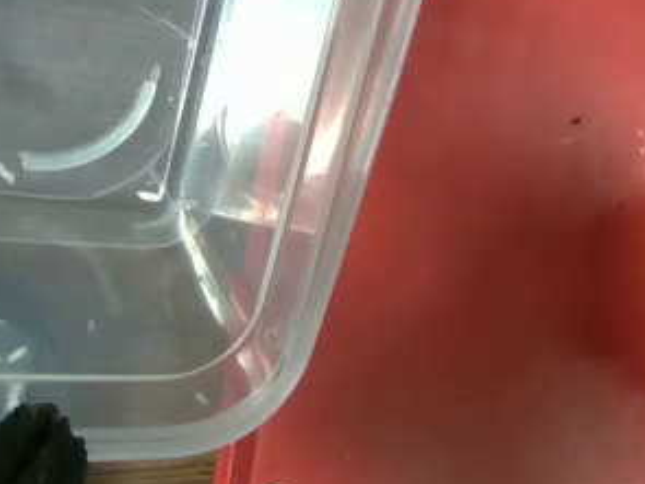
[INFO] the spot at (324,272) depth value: 11.5 centimeters
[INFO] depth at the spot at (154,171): 20.3 centimeters
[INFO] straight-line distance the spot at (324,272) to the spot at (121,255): 11.1 centimeters
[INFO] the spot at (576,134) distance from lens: 24.0 centimeters
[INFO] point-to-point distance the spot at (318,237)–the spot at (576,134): 16.0 centimeters
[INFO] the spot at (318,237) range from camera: 11.4 centimeters
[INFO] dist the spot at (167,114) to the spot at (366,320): 9.3 centimeters
